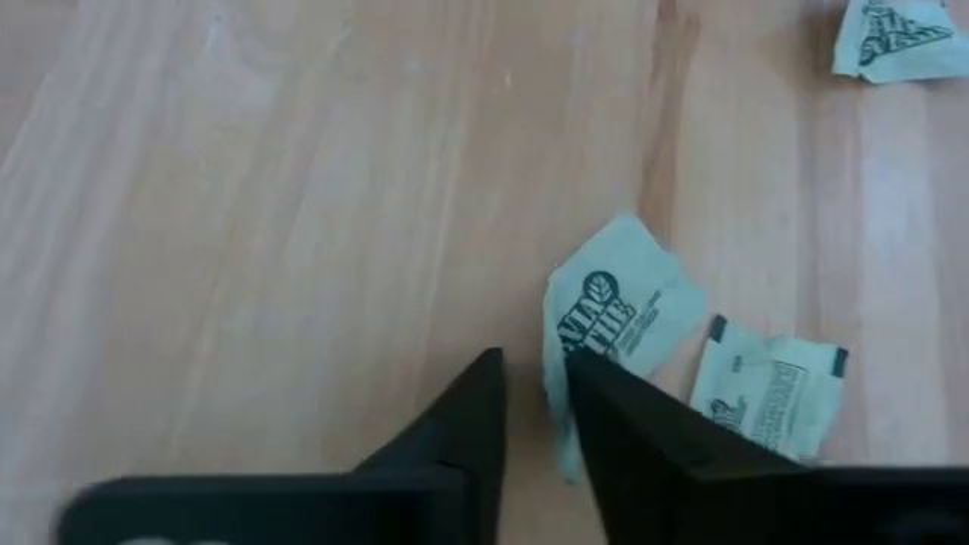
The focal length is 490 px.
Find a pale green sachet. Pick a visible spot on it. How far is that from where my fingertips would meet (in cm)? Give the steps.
Where the fingertips would meet: at (533, 363), depth ≈ 11.0 cm
Pale green sachet: at (768, 380), depth ≈ 11.6 cm
Forward = object depth - fingertip depth = 11.6 - 11.0 = 0.6 cm
Right of the fingertips ≈ 5.7 cm
Down from the fingertips ≈ 0.6 cm
Total distance = sqrt(forward^2 + right^2 + down^2) = sqrt(0.6^2 + 5.7^2 + 0.6^2) = 5.8 cm
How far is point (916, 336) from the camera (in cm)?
13.3
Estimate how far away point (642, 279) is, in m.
0.12
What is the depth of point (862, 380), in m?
0.13
